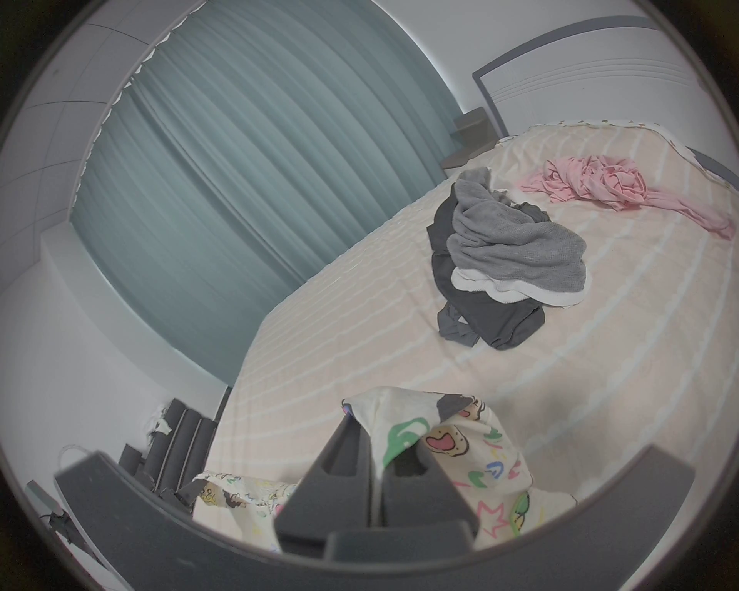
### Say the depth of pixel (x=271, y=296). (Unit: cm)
approximately 146.3 cm

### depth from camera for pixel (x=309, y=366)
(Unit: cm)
approximately 53.3 cm

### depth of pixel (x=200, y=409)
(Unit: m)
approximately 1.479 m

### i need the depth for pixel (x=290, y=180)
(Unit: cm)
approximately 110.8 cm

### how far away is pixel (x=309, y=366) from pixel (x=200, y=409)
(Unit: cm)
approximately 205.8 cm

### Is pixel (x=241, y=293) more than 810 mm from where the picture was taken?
yes

